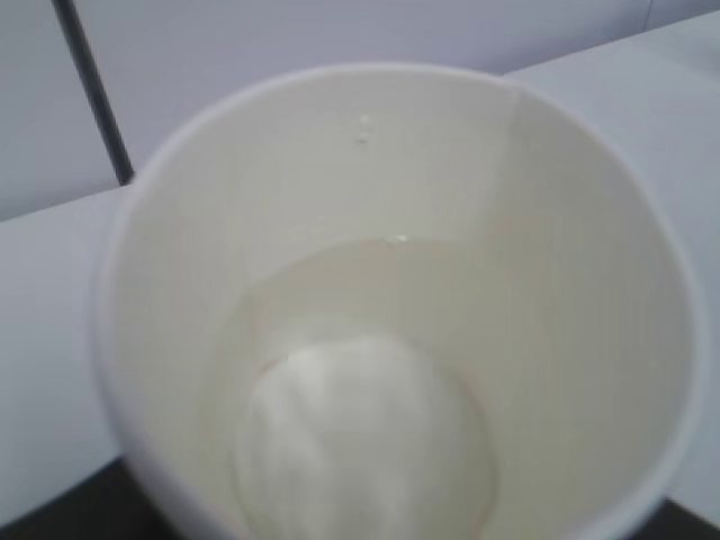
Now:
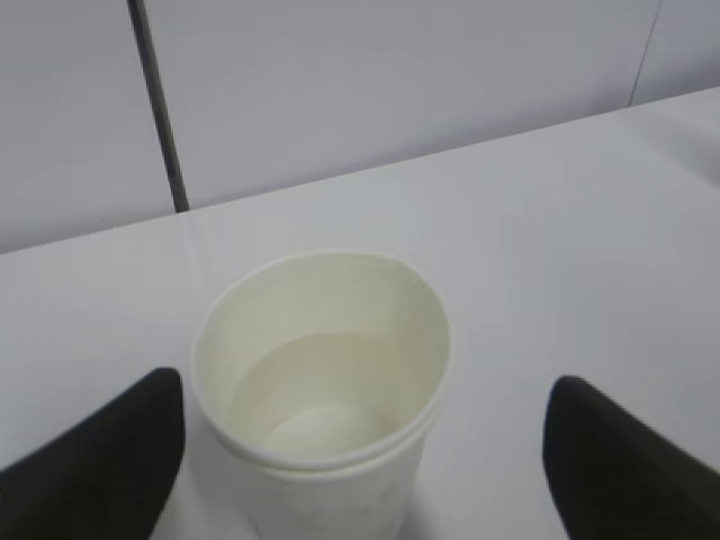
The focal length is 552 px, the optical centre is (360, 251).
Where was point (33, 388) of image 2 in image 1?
out of view
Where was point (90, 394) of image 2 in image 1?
[6, 435]
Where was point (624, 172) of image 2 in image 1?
[659, 101]
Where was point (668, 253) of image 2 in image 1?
out of view
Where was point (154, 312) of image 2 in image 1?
[93, 313]
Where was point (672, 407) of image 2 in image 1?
out of view
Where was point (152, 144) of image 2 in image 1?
[77, 96]
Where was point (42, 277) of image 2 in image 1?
out of view
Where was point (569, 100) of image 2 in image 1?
[581, 25]
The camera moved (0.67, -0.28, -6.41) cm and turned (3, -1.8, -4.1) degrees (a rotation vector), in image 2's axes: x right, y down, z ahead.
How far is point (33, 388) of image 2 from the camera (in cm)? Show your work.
Same point in image 1: out of view, so can't triangulate
Depth by eye ≈ 23.8 cm
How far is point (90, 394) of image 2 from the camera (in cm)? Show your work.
Same point in image 1: (6, 435)
Lens distortion: small
With the camera's turn undone = (6, 435) rotated by (-3, 1.8, 4.1) degrees = (11, 438)
Shift in x = 11 − 90 = -79 px
Pixels from centre = 11 − 360 = -349 px
Depth = (focal length × move right − pixels from centre × move ahead) / shift = (552 × 0.67 − (-349) × (-6.41)) / (-79) = (369.84 − 2237.09) / (-79) = -1867.25 / (-79) = 23.6 cm
